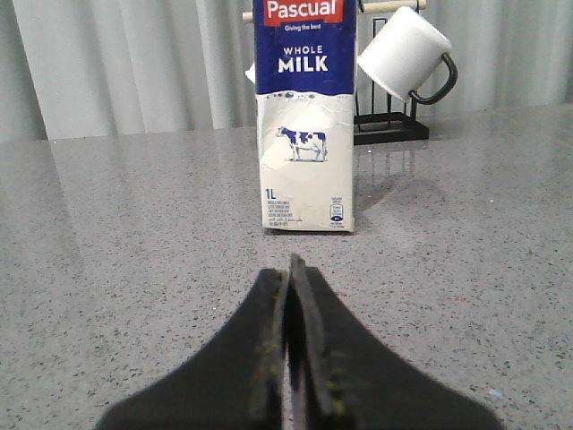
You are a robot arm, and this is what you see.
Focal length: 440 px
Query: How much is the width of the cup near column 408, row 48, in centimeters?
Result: 11.5
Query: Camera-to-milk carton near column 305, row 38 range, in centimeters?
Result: 30.7
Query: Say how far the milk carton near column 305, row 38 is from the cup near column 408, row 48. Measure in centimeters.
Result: 27.1
